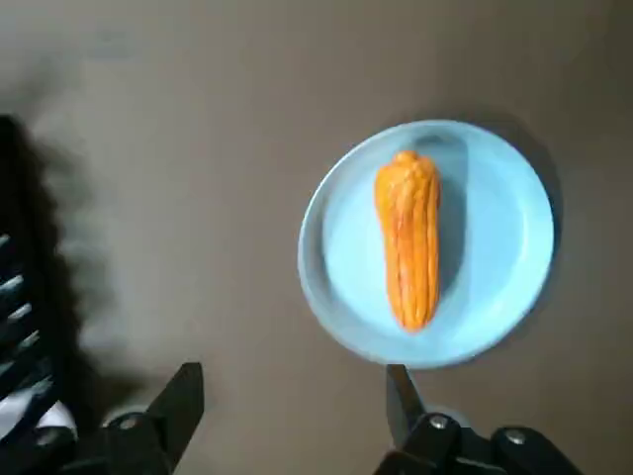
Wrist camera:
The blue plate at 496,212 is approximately 190 mm in width.
